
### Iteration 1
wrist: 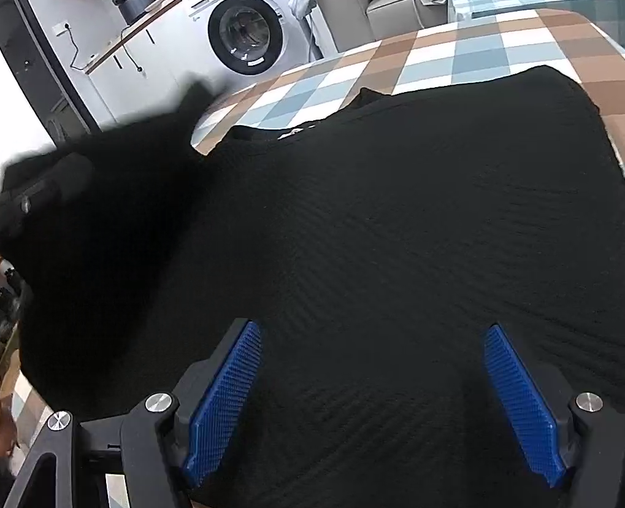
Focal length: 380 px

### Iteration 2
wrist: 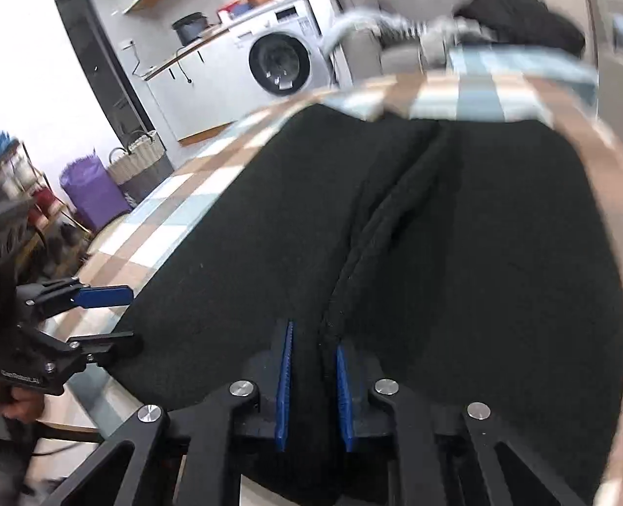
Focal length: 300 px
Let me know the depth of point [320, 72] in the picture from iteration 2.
80.9 inches
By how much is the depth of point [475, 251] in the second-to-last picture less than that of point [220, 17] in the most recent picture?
91.8 inches
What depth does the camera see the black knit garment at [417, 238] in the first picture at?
8.4 inches
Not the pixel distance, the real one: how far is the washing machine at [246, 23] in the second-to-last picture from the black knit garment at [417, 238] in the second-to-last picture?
101.3 inches
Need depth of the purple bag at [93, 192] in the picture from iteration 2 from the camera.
64.2 inches
